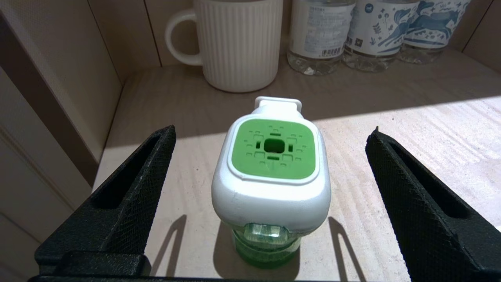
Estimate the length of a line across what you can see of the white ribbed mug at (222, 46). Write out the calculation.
True size ≈ 12.0 cm
Edge pixels: (166, 46), (280, 46)
Apparent size = 280 − 166 = 114 px
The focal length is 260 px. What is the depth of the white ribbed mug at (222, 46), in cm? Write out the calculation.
Distance = focal length × true size / apparent size = 260 × 12.0 / 114 = 27.4 cm
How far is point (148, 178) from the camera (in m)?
0.088
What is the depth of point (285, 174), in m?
0.100
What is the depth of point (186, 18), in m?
0.254
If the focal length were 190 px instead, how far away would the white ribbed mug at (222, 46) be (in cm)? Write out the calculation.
Distance = focal length × true size / apparent size = 190 × 12.0 / 114 = 20.0 cm
